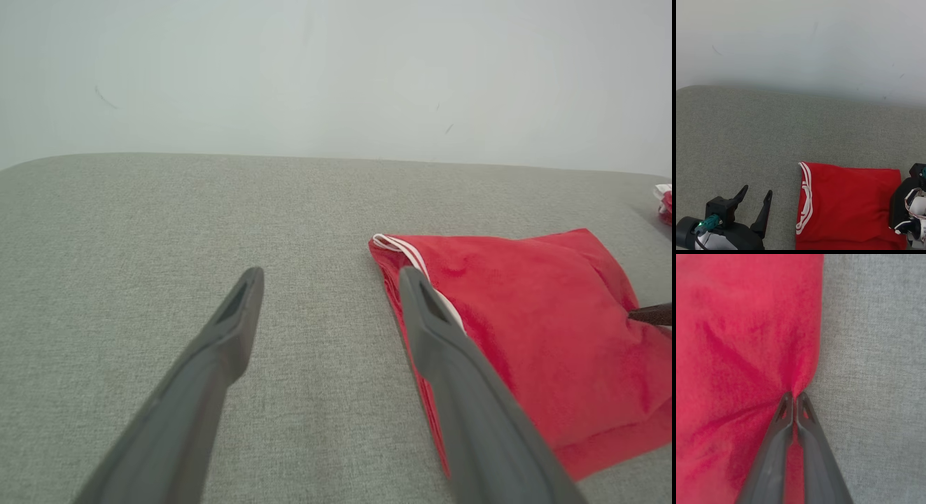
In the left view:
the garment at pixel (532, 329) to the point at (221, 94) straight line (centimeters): 52.4
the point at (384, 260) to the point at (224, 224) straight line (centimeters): 13.9
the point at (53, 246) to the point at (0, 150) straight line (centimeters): 45.3
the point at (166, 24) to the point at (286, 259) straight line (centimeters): 42.6
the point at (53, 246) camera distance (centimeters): 25.6
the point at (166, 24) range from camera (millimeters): 452
